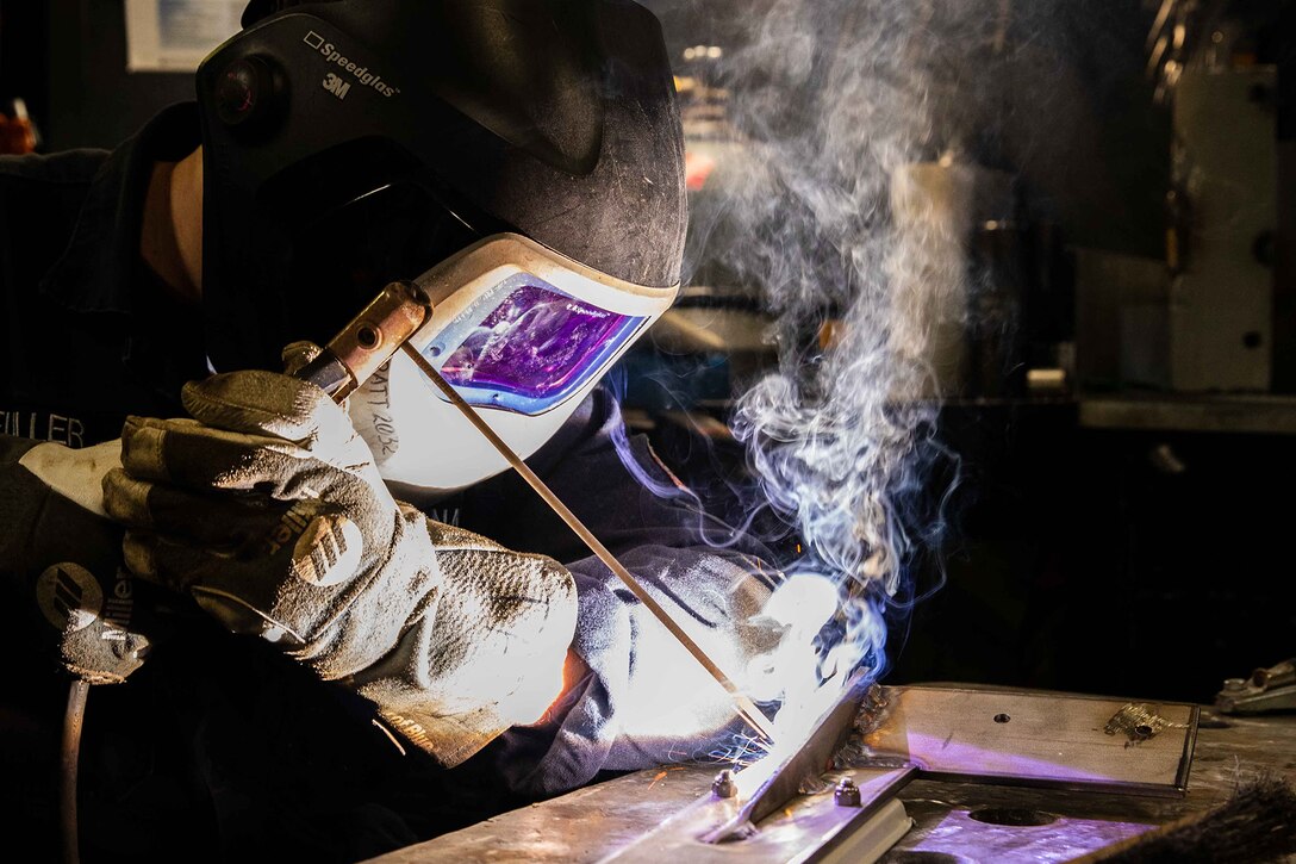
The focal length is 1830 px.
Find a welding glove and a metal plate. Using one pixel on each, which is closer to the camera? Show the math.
Welding glove: pixel (337, 561), depth ~ 83.7 cm
Metal plate: pixel (1036, 738), depth ~ 101.2 cm
Comparison: 83.7 < 101.2
Closer: welding glove
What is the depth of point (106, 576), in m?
0.878
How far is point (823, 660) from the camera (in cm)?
106.4
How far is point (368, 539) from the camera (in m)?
0.854
